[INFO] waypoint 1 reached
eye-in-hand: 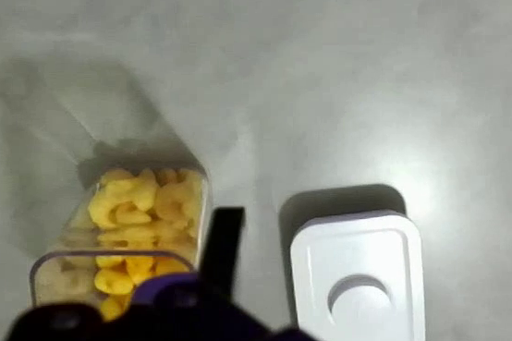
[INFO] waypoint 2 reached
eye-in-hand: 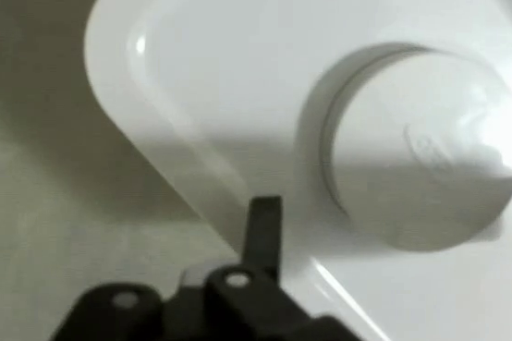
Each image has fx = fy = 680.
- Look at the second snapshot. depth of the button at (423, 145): 16.3 centimeters.
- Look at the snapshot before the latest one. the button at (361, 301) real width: 5.1 centimeters.
